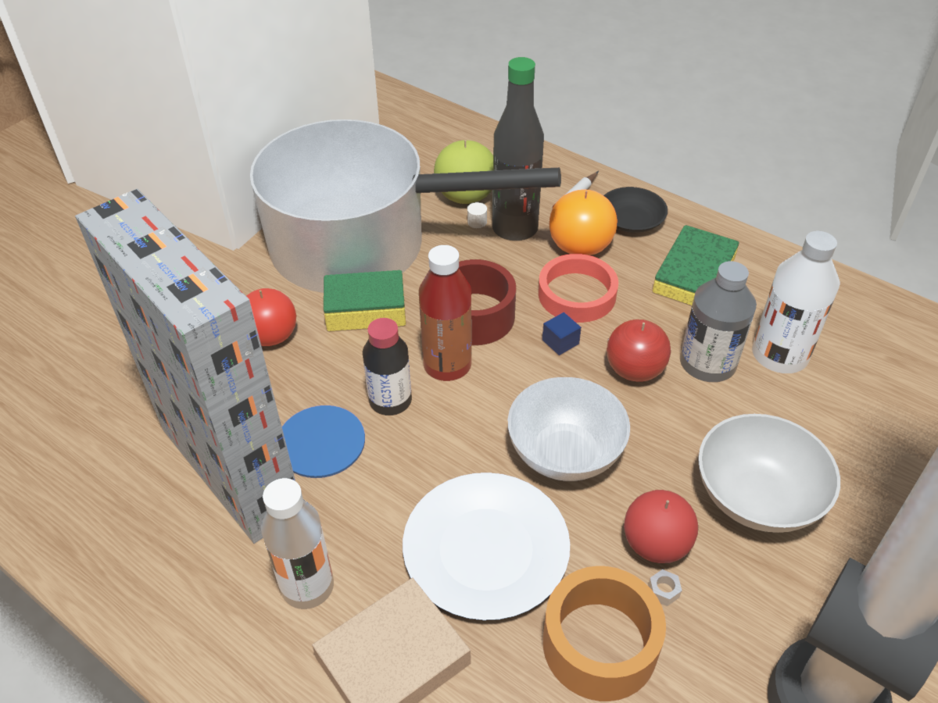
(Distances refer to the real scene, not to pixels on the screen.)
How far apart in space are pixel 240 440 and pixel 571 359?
0.407m

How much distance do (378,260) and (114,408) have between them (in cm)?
33.6

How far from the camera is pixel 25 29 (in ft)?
3.498

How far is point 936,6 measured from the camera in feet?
10.047

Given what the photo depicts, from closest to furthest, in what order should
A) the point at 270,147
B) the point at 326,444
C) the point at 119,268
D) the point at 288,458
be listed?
the point at 119,268, the point at 288,458, the point at 326,444, the point at 270,147

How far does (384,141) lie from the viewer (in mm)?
1147

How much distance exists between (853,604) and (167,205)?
0.913 m

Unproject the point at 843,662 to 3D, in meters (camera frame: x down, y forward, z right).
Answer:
(0.223, 0.651, 0.267)

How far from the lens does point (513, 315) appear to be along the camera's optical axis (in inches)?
41.21

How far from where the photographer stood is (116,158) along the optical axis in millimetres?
1149

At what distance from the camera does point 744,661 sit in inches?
30.83

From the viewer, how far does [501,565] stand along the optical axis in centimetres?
84.2

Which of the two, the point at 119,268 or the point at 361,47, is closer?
the point at 119,268

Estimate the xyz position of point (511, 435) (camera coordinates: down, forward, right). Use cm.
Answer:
(8.2, 89.1, 4.2)

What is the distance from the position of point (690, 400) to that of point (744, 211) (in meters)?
1.486

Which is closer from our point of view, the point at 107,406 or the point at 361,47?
the point at 107,406

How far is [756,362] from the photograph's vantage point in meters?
1.016
